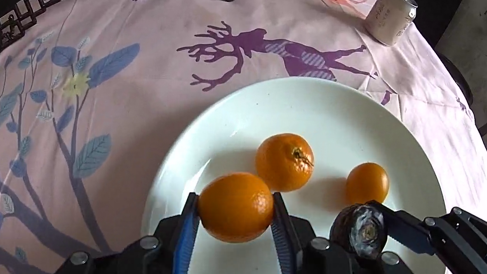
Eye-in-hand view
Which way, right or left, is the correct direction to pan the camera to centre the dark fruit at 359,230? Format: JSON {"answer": "right"}
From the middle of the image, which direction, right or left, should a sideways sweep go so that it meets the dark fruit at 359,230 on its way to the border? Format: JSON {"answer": "right"}
